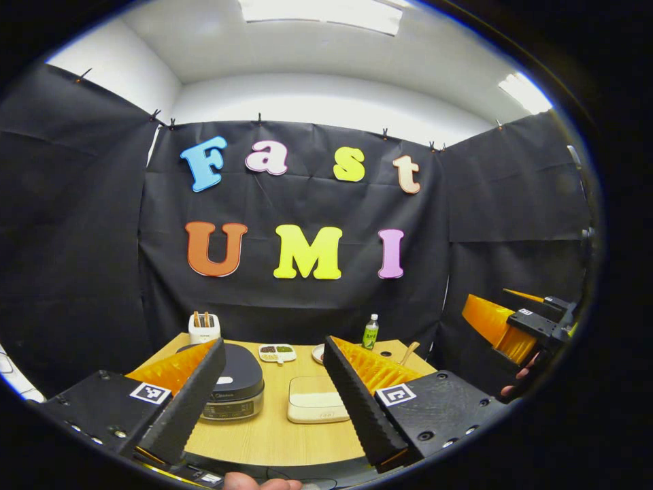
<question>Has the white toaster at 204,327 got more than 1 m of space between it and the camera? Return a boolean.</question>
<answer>false</answer>
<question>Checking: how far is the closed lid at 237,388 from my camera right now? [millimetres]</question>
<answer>approx. 302 mm</answer>
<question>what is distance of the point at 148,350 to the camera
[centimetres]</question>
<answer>approx. 72.3 cm</answer>
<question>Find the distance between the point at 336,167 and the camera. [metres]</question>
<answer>approx. 1.084 m</answer>
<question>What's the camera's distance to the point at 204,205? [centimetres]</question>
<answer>approx. 92.1 cm</answer>
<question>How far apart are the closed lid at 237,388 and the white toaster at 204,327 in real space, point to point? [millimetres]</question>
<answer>approx. 403 mm</answer>
